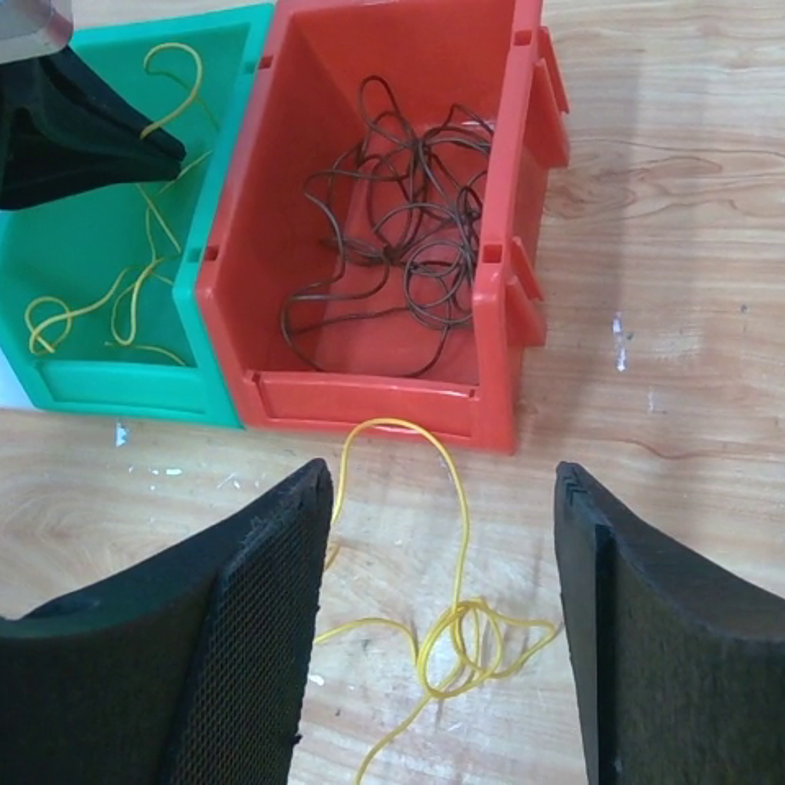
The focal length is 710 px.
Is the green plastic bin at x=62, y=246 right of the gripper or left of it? left
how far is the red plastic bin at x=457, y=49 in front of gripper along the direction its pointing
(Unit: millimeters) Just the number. 223
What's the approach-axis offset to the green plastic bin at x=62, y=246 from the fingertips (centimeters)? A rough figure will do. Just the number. 19
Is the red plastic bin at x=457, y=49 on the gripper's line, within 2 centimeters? yes
